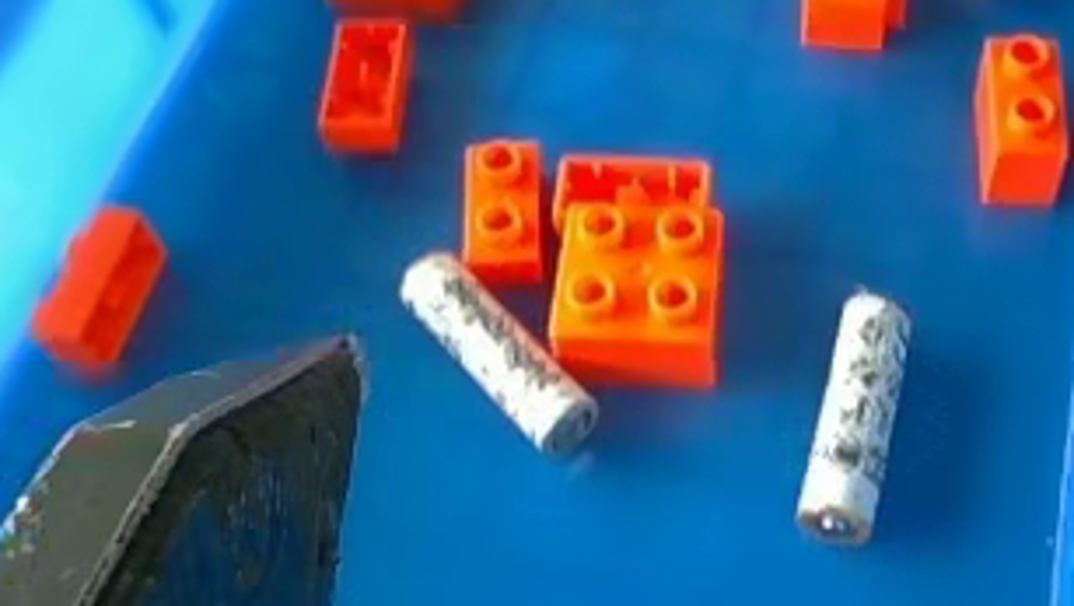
Looking at the picture, would you say the orange brick at <1023, 85> is left or right of the battery?
Right
Hey, quick question: would the orange brick at <1023, 85> be too wide for the gripper if the fingers open to 2.7 centimetres?
No
